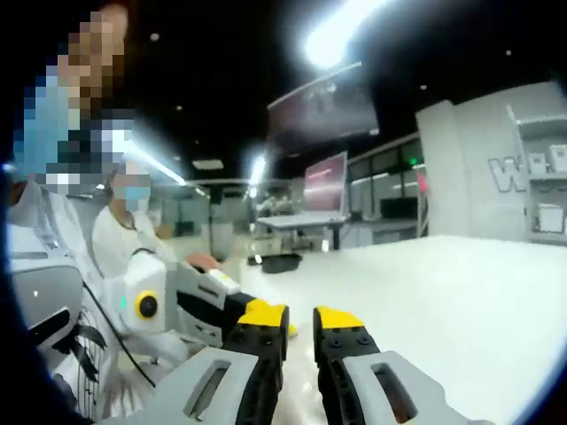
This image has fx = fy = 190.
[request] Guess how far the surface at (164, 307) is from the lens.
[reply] 129 mm
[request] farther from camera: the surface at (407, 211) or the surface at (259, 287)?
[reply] The surface at (407, 211)
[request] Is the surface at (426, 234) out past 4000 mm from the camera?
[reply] No
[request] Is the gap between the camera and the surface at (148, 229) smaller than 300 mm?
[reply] No
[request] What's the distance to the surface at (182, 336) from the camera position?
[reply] 147 mm
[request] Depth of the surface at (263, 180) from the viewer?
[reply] 4906 mm
